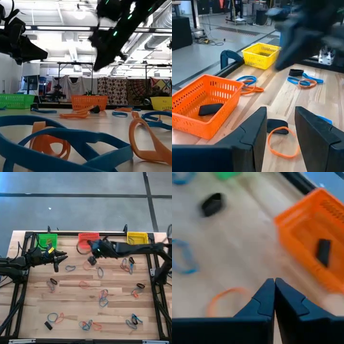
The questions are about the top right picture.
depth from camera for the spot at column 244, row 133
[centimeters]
6.7 centimeters
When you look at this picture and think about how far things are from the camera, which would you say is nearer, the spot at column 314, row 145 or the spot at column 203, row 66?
The spot at column 314, row 145
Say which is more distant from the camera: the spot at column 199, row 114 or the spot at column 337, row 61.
The spot at column 337, row 61
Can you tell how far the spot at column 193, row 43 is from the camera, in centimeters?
371.3 centimeters
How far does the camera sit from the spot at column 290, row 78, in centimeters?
53.2 centimeters
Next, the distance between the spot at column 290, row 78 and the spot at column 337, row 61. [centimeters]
23.6 centimeters
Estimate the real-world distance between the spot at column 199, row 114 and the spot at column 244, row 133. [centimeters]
30.3 centimeters
